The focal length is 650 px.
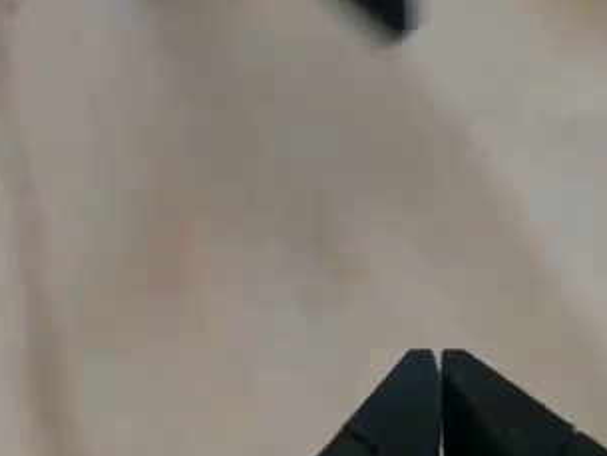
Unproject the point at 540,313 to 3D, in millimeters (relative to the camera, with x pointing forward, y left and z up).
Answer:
(241, -92, -33)

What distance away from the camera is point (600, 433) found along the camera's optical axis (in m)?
0.211

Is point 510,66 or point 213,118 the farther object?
point 510,66

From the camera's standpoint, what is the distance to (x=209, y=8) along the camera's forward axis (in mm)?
344

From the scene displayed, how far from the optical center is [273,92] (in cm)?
30.8

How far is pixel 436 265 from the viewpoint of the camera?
25.2 centimetres

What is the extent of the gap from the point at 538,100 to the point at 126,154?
196mm

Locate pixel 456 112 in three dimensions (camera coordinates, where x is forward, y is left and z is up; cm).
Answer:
(30.7, -7.4, 5.5)

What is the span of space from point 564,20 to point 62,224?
28.3 centimetres

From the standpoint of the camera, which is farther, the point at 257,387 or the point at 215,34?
the point at 215,34

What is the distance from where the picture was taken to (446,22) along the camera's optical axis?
0.349m

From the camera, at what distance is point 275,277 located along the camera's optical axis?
0.805 feet

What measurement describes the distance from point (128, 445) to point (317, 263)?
0.304 feet

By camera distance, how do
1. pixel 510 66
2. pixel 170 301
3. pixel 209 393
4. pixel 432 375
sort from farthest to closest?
pixel 510 66, pixel 170 301, pixel 209 393, pixel 432 375

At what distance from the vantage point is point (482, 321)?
0.237 m

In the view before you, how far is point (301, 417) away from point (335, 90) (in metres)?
0.162

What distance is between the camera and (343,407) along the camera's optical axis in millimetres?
215

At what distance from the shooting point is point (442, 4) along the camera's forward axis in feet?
1.179

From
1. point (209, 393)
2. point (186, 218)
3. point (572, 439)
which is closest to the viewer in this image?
point (572, 439)

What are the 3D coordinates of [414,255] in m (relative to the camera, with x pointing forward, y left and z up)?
(0.255, -0.045, -0.011)

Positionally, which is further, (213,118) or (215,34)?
(215,34)

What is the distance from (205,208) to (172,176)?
2.2 centimetres

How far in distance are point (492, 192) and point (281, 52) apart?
12.6cm
